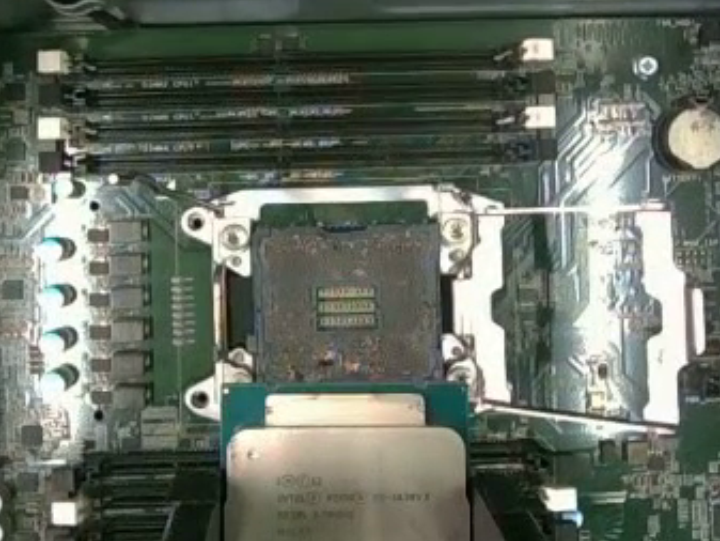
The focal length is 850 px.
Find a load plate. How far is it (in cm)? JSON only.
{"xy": [567, 308], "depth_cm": 27.1}
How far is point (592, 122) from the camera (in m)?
0.274
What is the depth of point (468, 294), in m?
0.263
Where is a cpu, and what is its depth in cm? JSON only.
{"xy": [347, 533], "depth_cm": 15.0}
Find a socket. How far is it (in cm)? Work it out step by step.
Position in the image: (336, 300)
Endpoints: (255, 304), (441, 301)
Size in pixels = sqrt((441 - 255)**2 + (304 - 301)**2) = 186 px
Real size ~ 5.9 cm
Depth = focal length * real size / size in pixels = 850 * 5.9 / 186 = 27.0 cm
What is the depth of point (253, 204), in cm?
27.0
